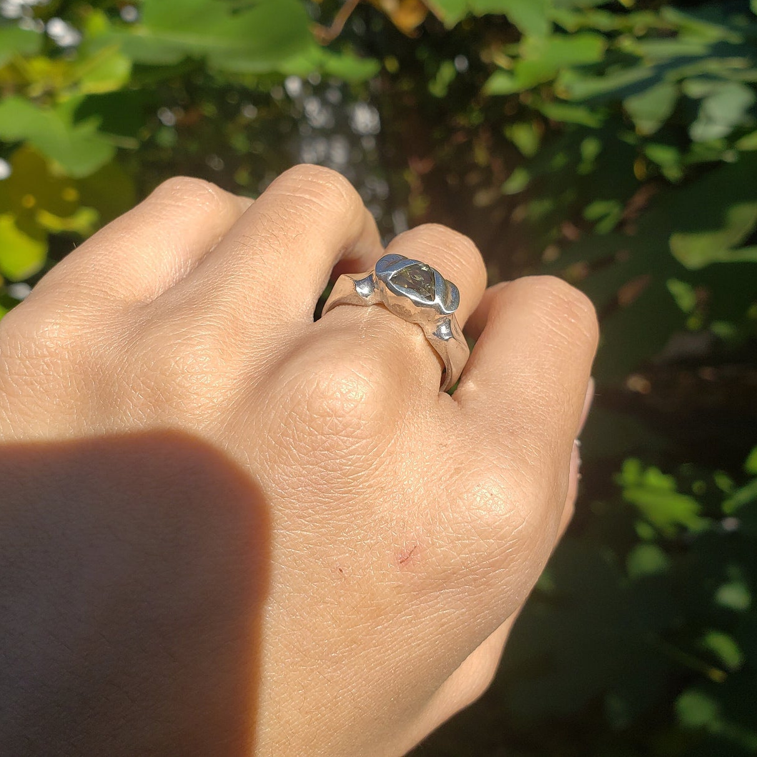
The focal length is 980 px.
What is the distance between the camera and the green leaf near 217,30?
=> ~21 inches
Give me the depth of the sunlit leaf near 52,133.
=> ~19 inches
the point at 193,215 or the point at 698,103 nearer to camera
=> the point at 193,215
I'd like the distance from the camera to the point at 488,371.
=> ~14 inches
Measure how far the green leaf near 217,30 and the sunlit leaf near 52,133 are from each other.
=> ~4 inches
Estimate depth: the point at 245,253.
=> ~15 inches
